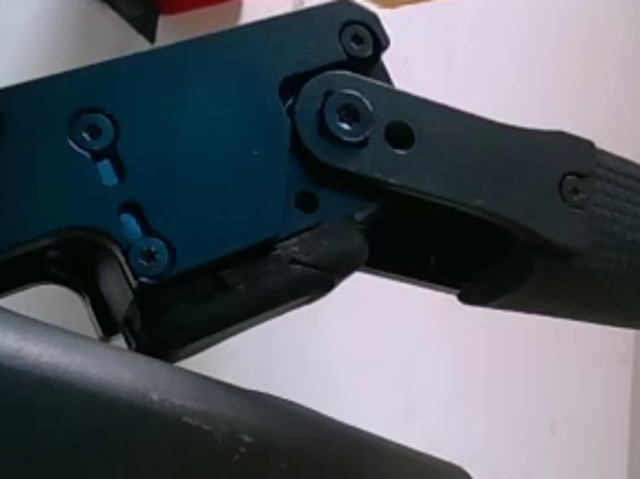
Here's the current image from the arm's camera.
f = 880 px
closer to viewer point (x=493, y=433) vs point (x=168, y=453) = Point (x=168, y=453)
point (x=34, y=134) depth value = 0.082 m
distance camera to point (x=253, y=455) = 0.071 m
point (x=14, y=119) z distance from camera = 0.081 m
